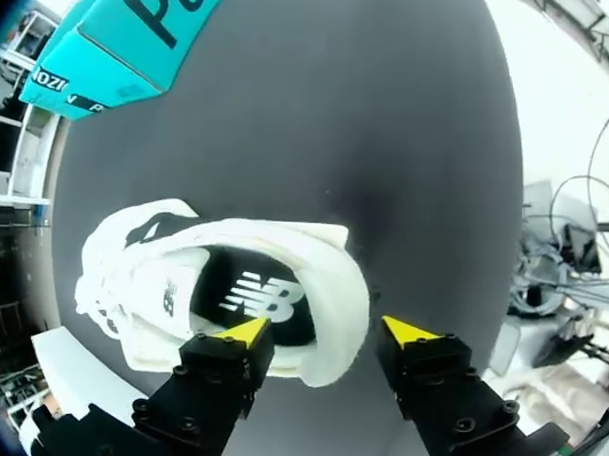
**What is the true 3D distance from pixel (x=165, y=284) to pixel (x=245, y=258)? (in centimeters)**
~5.6 cm

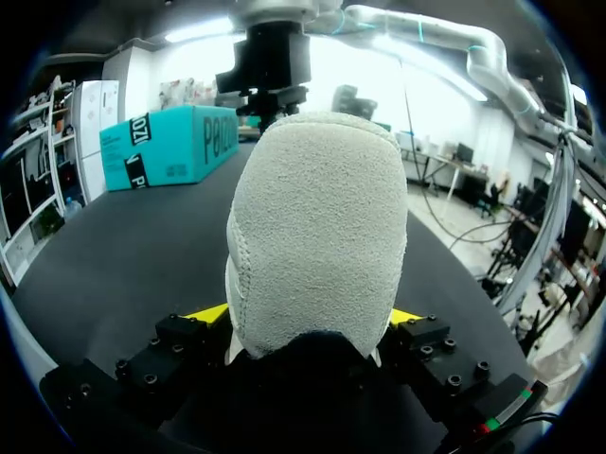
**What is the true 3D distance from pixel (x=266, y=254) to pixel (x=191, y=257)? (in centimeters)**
~14.7 cm

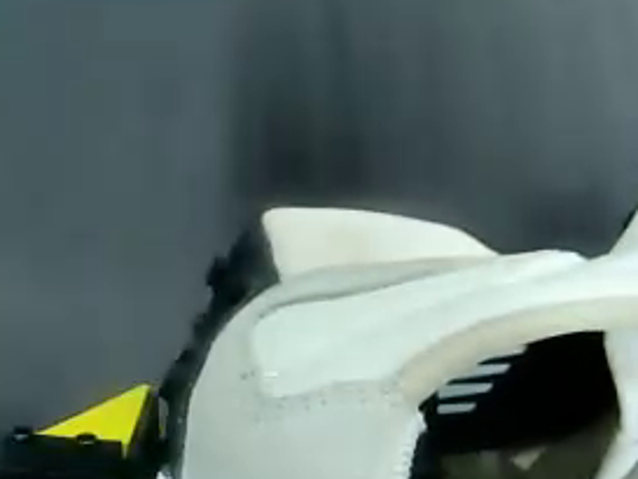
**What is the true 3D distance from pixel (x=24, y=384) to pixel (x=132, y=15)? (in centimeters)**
~25.2 cm

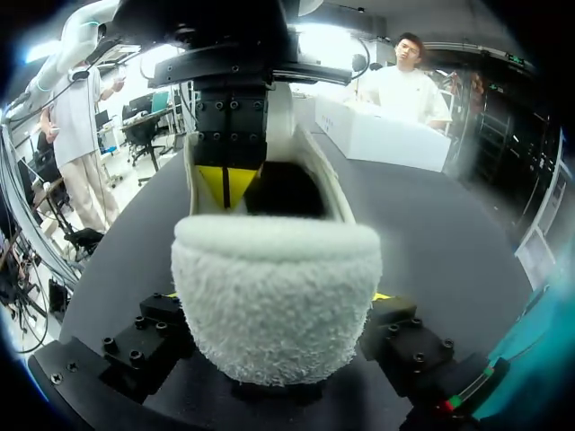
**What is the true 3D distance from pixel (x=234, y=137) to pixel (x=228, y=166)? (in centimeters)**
~1.9 cm

